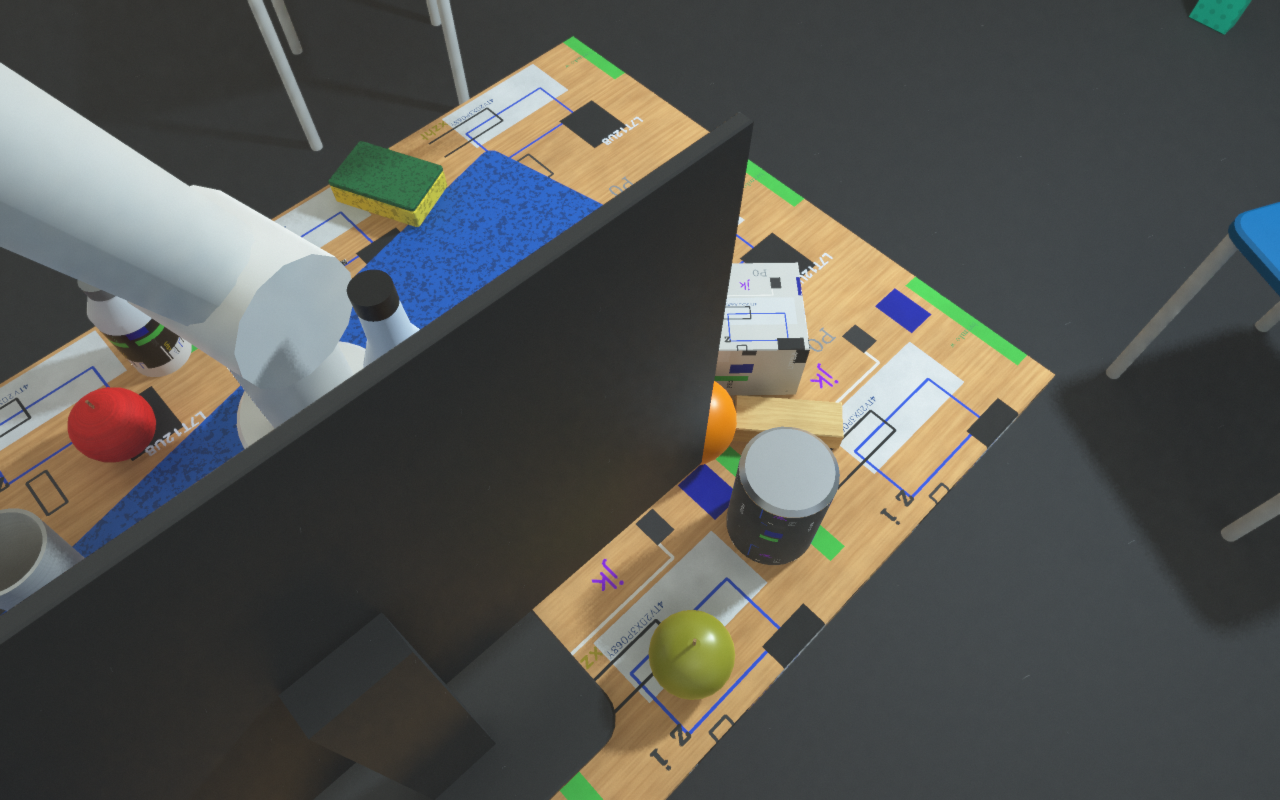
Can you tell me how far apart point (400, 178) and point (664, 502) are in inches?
17.21

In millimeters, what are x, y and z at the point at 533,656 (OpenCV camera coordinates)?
(-82, 196, 656)

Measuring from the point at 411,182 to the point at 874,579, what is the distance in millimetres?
1116

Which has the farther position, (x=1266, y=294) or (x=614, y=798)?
(x=1266, y=294)

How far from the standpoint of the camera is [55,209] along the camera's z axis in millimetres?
416

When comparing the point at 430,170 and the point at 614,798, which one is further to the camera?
the point at 430,170

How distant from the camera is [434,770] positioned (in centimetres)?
55.2

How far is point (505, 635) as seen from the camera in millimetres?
664

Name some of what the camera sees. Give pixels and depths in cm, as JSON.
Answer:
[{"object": "can", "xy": [781, 494], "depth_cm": 61.6}, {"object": "monitor", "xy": [402, 536], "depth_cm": 36.8}]

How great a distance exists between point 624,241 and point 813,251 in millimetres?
571

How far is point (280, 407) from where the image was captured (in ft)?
2.184

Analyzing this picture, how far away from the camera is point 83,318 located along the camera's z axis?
6.117ft

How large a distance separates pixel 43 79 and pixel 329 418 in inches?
102.20

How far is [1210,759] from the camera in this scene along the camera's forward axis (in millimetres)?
1426

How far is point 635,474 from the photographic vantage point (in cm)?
53.2

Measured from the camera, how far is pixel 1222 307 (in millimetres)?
1895

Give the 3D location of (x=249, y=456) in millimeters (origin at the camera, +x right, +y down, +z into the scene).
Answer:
(-123, 18, 269)

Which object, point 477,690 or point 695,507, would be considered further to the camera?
point 695,507
